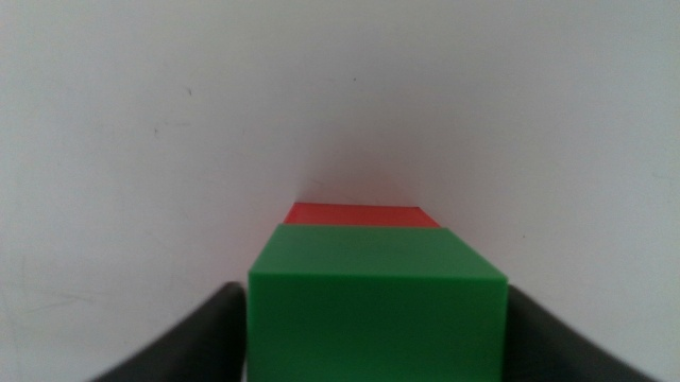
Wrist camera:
For the gripper to line up with the green cube, what vertical move in the end effector's frame is needed, in inches? Format: JSON Use signs: + is down. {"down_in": -1.0}
